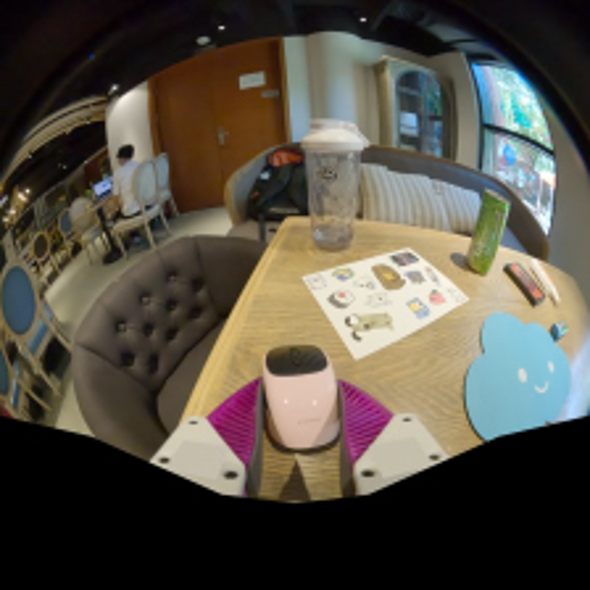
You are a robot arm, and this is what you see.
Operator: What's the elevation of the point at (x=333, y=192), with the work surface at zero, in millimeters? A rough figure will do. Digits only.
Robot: 107
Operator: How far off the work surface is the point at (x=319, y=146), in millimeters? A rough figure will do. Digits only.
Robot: 179
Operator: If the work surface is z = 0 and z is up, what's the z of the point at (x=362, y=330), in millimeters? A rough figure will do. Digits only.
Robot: 0
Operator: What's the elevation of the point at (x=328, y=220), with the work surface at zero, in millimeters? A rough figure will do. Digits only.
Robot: 59
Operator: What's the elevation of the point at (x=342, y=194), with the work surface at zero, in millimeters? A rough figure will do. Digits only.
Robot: 103
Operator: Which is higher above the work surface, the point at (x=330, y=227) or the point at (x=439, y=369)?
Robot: point at (x=330, y=227)
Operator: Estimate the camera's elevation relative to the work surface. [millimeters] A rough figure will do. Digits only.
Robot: 208
